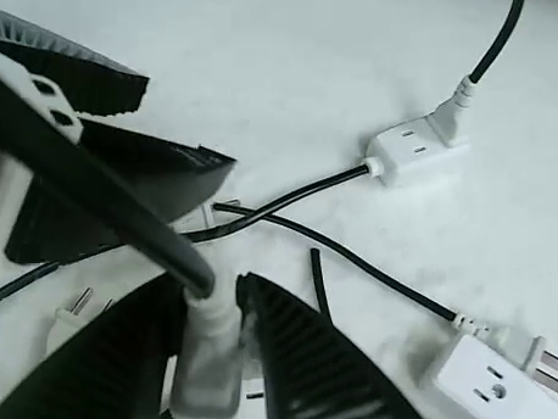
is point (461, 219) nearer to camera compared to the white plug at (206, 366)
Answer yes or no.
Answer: no
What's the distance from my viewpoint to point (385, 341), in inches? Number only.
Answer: 10.0
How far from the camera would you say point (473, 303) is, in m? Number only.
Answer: 0.266
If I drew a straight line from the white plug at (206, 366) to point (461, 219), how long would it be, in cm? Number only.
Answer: 20.4
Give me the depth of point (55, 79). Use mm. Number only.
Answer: 143
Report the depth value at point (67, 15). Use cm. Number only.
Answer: 33.5
